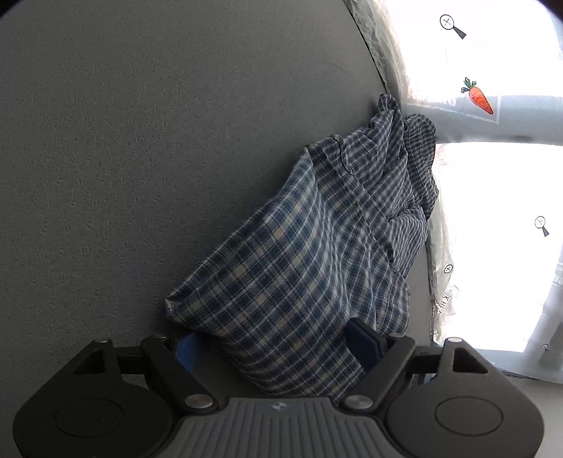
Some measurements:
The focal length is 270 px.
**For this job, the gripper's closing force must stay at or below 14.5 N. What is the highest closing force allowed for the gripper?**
14.5 N

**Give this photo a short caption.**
Gripper reaching over crumpled checked fabric

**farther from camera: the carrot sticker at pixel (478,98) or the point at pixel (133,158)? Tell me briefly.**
The carrot sticker, I'd say.

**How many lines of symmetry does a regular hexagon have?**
A regular hexagon has six lines of symmetry.

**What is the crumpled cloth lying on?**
The cloth is lying on a flat, dark grey surface.

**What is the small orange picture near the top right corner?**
It is a picture of a carrot with a green top.

